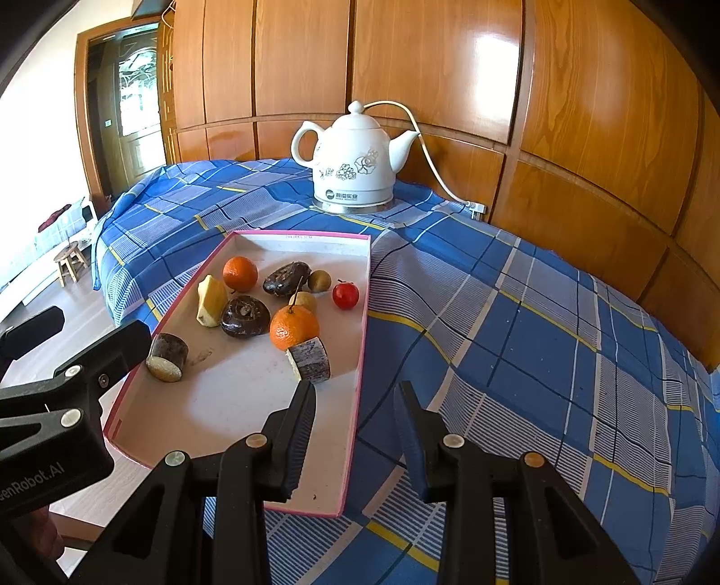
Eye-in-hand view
How much greater is the camera distance to the point at <533, 262> than to the point at <380, 461>? A rough figure will do.
Answer: In this image, the point at <533, 262> is behind the point at <380, 461> by roughly 9 inches.
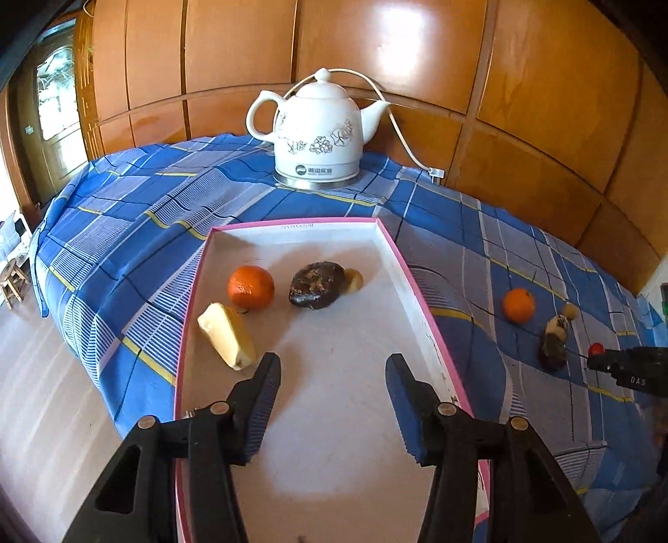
How much greater is the camera distance to the point at <304, 90> than to the point at <390, 501>? A rough figure will do.
Answer: In this image, the point at <304, 90> is behind the point at <390, 501> by roughly 7 inches.
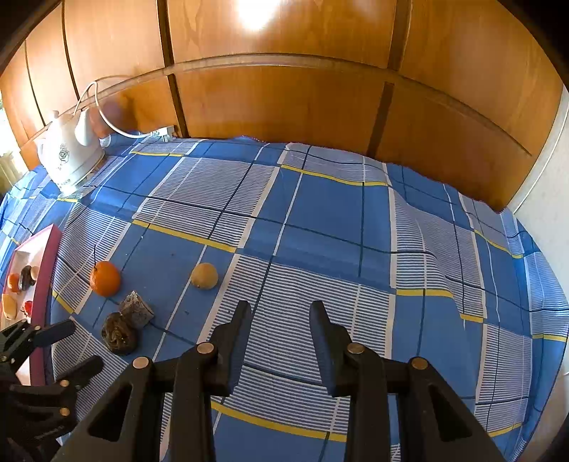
How much greater is the camera distance to the point at <137, 166> than to the point at <375, 90>? A rough figure will do.
Answer: In this image, the point at <137, 166> is behind the point at <375, 90> by roughly 3 inches.
